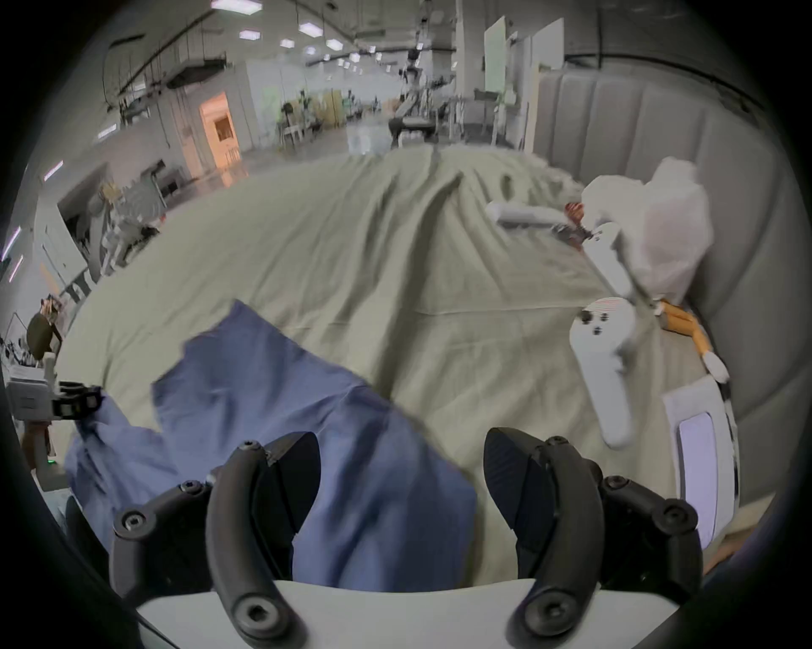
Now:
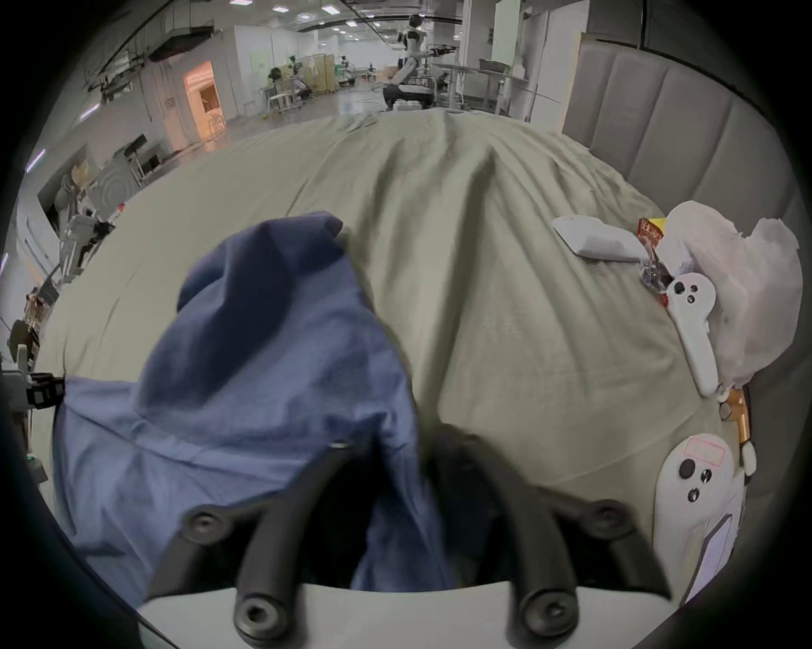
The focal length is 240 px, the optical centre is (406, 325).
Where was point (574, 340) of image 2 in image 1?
[486, 259]
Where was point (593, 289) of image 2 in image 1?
[507, 239]
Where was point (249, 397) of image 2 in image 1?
[314, 284]
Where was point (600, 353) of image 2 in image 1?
[505, 265]
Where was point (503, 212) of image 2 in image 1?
[456, 208]
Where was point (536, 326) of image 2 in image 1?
[462, 253]
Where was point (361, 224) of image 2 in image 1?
[372, 219]
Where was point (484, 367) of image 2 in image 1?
[430, 266]
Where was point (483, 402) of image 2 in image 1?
[429, 278]
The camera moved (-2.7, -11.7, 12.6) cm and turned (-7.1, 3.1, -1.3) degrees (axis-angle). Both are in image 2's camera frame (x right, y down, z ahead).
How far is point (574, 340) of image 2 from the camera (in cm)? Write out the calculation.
In image 1: (486, 259)
Lens distortion: too large to triangulate
Estimated depth: about 13.0 cm
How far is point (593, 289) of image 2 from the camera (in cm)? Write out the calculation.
In image 1: (507, 239)
Lens distortion: too large to triangulate
Estimated depth: about 15.1 cm
